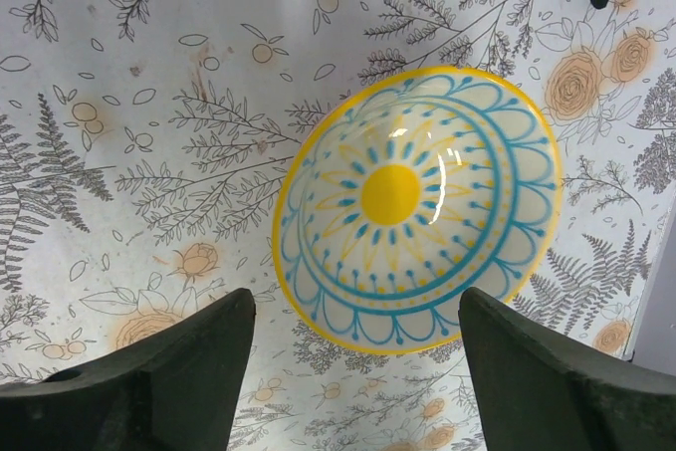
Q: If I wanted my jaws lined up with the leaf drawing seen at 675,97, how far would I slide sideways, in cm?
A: That's 20.9 cm to the right.
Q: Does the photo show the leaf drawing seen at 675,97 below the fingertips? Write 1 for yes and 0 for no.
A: 0.
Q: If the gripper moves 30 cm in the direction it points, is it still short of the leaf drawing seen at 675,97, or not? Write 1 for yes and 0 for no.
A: 0
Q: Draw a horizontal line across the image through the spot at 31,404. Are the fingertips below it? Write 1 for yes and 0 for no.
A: 0.
